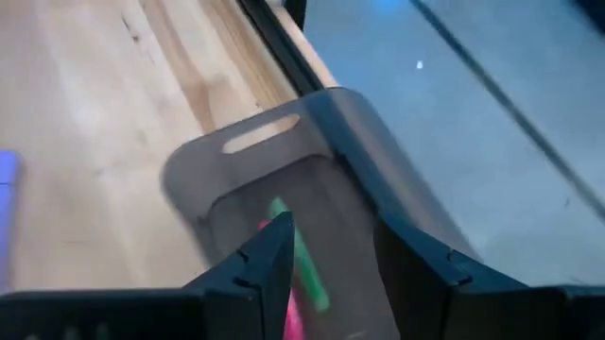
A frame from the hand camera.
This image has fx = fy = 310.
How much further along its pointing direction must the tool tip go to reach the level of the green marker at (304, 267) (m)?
Only counting the approach direction, the green marker at (304, 267) is forward of the fingertip plane by 0.09 meters.

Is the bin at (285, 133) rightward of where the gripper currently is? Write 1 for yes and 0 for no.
0

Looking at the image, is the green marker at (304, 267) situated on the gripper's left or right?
Measured against the claw, the green marker at (304, 267) lies left.

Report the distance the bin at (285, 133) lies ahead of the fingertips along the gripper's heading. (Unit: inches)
The bin at (285, 133) lies ahead of the gripper tips, along the gripper axis, by 7 inches.

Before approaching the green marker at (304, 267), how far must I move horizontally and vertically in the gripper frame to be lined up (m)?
Aligning the claw with the green marker at (304, 267) in the tool frame takes 0.01 meters to the left and 0.09 meters down.

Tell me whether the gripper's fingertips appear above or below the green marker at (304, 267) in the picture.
The gripper's fingertips appear above the green marker at (304, 267) in the picture.

